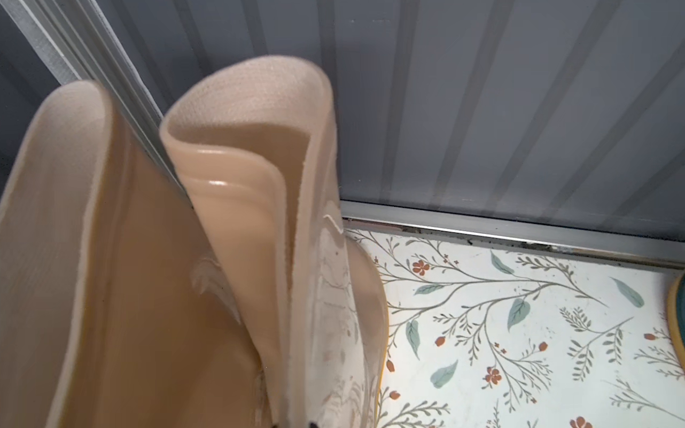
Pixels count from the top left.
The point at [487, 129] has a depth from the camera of 0.333 m.
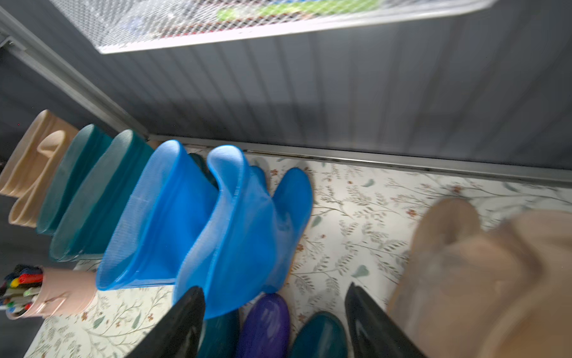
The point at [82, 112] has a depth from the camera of 0.590 m.
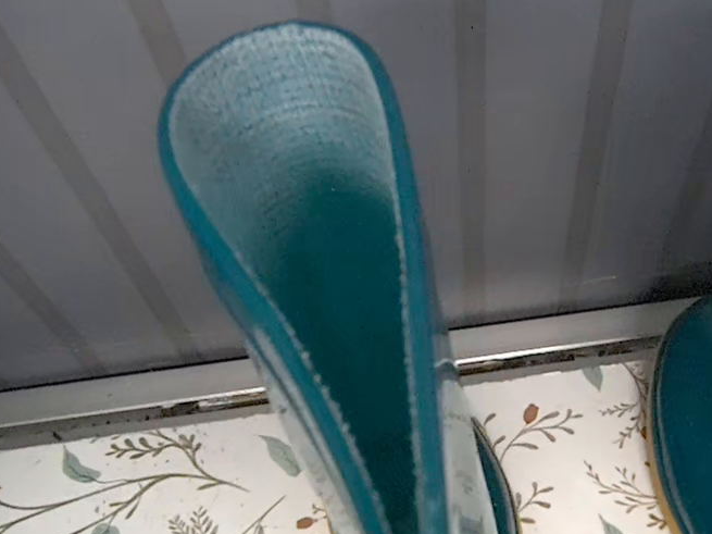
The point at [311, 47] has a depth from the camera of 0.125 m.
